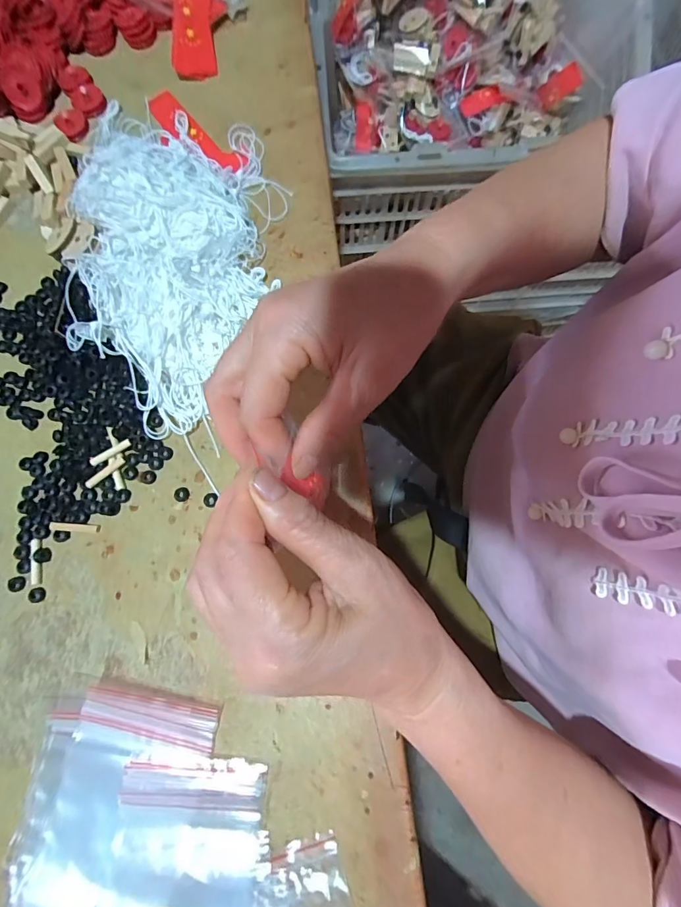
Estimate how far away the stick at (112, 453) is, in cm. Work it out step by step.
Edges: (89, 463), (130, 443)
Actual size ≈ 3.2 cm
Size in the image = √((130 − 89)² + (463 − 443)²) = 46 px
Focal length ≈ 410 px
Distance = focal length × actual size ÷ size in the image = 410 × 3.2 ÷ 46 = 28.5 cm
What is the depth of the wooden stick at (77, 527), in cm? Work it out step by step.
Edges: (49, 527), (100, 529)
Actual size ≈ 3.5 cm
Size in the image = √((100 − 49)² + (529 − 527)²) = 51 px
Distance = focal length × actual size ÷ size in the image = 410 × 3.5 ÷ 51 = 28.1 cm
